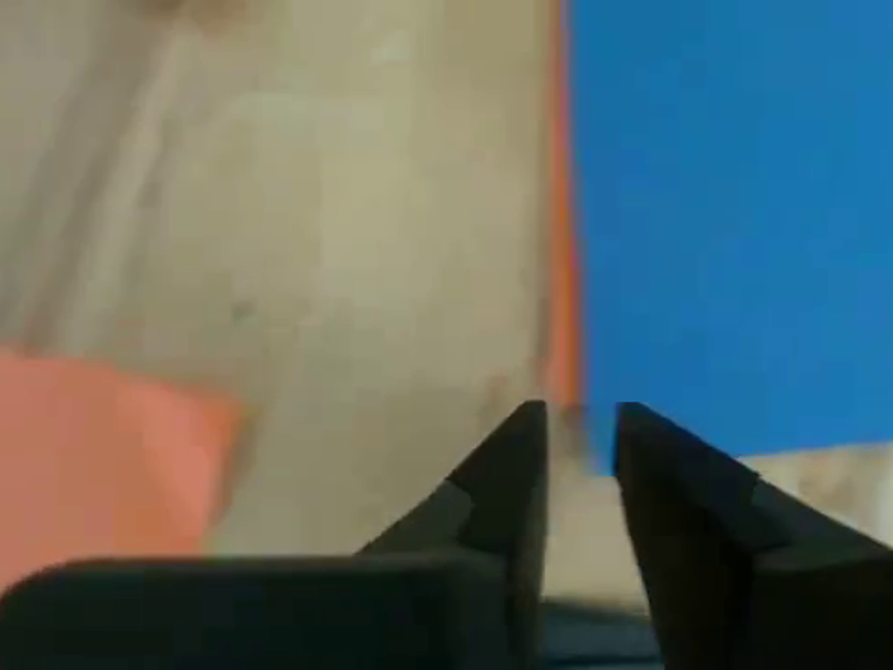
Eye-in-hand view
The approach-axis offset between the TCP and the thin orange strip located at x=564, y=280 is 55 millimeters.
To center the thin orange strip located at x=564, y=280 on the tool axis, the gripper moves 1 millimeter to the left and 15 millimeters up.
